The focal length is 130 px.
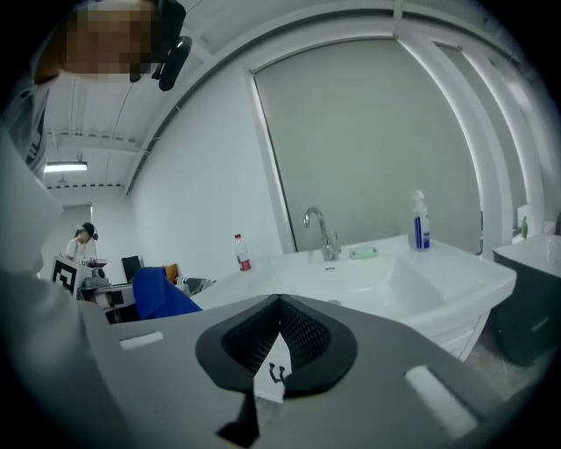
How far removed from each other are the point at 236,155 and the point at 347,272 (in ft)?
3.058

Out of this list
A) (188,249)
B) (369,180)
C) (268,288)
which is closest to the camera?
(268,288)

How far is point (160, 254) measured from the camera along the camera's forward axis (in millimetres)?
1526

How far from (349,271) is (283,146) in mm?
886

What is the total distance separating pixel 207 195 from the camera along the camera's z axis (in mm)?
961

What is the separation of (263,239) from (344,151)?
29.91 inches

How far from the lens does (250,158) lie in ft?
2.548

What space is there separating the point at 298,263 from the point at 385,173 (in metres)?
0.742

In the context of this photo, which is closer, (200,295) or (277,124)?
(200,295)

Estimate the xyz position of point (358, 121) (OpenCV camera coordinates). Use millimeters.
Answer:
(502, -688, 642)

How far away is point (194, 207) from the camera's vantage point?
3.437 feet

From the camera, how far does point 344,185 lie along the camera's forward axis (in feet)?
2.459

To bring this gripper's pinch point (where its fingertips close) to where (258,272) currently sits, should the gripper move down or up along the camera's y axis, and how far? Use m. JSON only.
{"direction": "down", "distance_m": 0.163}

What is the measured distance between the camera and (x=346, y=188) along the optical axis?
2.458 feet

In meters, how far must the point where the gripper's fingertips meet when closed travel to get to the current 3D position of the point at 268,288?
0.382

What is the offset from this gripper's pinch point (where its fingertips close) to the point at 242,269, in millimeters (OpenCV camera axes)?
(-194, 168, 565)

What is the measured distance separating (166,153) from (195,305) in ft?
6.311

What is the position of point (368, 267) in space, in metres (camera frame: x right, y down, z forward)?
(0.317, 0.140, 0.414)

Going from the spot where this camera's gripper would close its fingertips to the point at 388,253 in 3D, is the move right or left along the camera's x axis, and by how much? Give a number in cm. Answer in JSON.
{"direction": "right", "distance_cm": 45.1}

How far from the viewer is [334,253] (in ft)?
1.838

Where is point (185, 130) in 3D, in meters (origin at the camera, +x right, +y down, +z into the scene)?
(-1.001, -1.035, 1.029)

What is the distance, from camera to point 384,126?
0.584 metres

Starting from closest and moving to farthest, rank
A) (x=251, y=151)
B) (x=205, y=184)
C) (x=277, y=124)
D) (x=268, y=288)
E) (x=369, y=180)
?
(x=268, y=288)
(x=369, y=180)
(x=251, y=151)
(x=277, y=124)
(x=205, y=184)

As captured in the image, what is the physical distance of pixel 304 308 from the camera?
83mm

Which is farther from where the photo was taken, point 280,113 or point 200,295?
point 280,113

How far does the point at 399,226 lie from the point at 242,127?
1.218 metres

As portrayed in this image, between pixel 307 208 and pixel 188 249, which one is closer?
pixel 307 208
